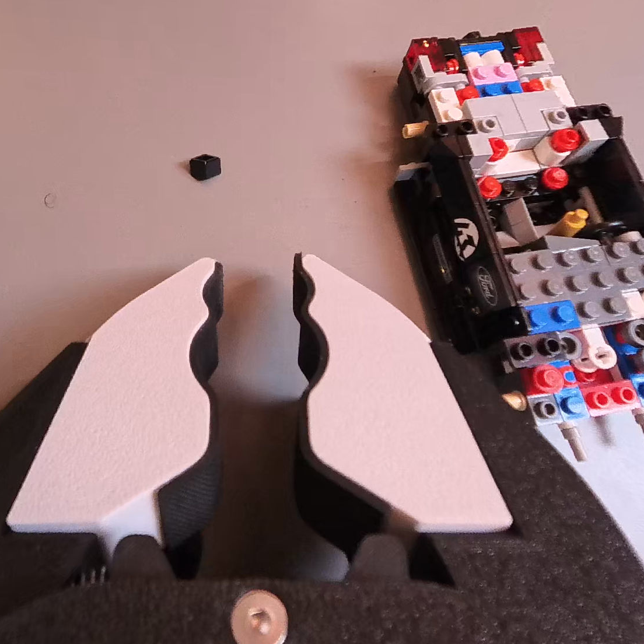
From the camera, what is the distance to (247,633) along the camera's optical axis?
0.174 ft

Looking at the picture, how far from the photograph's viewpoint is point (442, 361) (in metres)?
0.095

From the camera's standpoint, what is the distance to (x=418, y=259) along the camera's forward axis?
16.7 cm

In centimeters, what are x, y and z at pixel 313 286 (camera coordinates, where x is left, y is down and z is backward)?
(0.3, -0.9, -11.4)

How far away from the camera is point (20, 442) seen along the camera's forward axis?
0.228 ft

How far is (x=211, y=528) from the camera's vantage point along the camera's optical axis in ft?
0.436

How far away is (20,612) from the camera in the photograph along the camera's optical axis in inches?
1.91

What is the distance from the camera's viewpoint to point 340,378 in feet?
0.290

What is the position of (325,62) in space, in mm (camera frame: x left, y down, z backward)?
(-1, -105, -184)

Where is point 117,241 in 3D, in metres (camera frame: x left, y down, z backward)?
(0.070, -0.028, -0.150)

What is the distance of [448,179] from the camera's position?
0.493 ft

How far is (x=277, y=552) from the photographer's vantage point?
0.135 m
